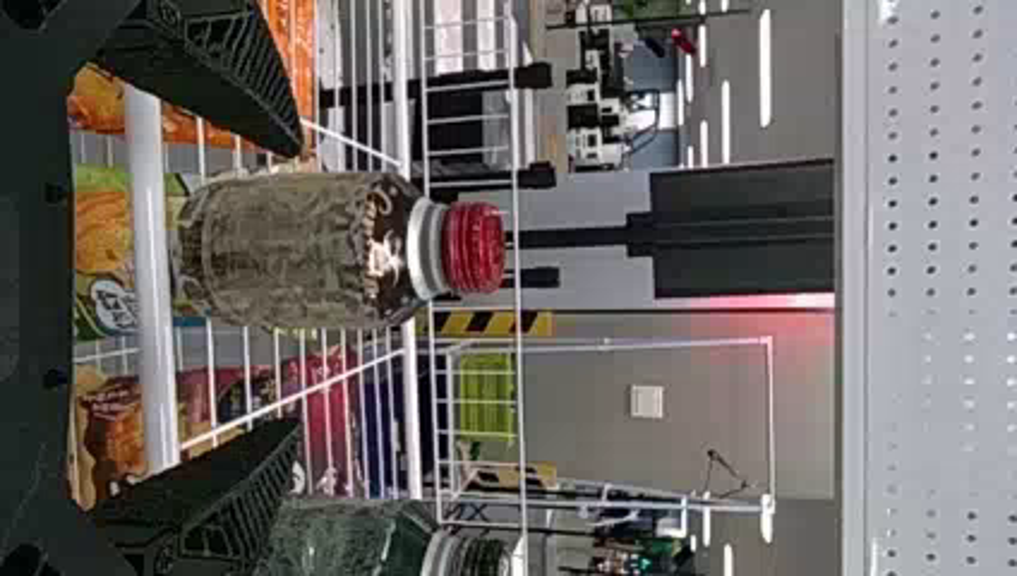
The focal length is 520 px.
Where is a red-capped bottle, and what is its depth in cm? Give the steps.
Location: (313, 250)
Edges: (173, 250), (502, 250)
Apparent size = 502 - 173 = 329 px
True size ~ 13.1 cm
Distance = focal length * true size / apparent size = 520 * 13.1 / 329 = 20.7 cm
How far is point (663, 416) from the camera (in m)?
1.97
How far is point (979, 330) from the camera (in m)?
0.36
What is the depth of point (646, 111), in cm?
786.6
